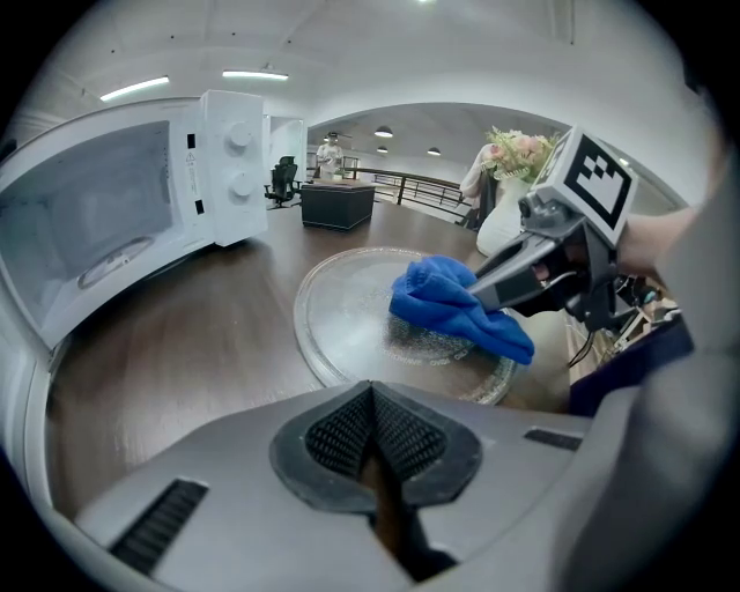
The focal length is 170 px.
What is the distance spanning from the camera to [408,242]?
376 millimetres

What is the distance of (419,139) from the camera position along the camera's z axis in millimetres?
3561

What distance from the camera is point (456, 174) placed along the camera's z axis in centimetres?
369.9

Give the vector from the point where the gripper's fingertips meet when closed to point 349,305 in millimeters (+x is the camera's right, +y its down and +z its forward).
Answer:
(-28, -43, 72)

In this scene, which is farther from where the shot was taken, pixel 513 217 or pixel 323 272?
pixel 513 217

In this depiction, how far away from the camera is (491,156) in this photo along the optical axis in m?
0.288

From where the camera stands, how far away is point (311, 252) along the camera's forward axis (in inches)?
11.08

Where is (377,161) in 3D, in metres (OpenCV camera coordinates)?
(0.252, -3.883, 4.308)

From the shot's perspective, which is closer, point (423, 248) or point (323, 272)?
point (323, 272)

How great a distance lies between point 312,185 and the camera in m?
0.342

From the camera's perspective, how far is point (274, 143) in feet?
10.566

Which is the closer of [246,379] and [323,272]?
[246,379]

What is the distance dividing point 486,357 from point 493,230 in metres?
0.373

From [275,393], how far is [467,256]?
0.429 metres

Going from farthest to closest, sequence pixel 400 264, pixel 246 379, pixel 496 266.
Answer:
pixel 400 264 → pixel 496 266 → pixel 246 379

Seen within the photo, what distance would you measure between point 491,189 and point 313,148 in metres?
5.333

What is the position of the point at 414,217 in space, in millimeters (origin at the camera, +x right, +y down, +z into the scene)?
(171, -291, 611)

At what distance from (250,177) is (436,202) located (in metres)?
3.619

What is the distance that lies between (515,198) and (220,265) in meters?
0.625

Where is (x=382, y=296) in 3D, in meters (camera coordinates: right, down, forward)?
(0.015, 0.001, 0.199)

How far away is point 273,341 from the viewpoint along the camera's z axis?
0.140 m

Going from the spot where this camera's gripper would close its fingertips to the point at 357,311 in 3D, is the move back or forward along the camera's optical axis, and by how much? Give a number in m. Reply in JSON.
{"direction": "forward", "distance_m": 0.067}

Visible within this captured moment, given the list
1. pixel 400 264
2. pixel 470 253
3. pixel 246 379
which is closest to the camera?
pixel 246 379

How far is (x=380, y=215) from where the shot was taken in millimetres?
556

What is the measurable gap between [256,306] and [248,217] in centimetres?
19.1

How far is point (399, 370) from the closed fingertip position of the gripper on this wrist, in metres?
0.027

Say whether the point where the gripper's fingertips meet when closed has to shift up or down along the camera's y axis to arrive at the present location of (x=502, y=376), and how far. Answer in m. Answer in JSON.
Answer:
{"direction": "down", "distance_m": 0.021}
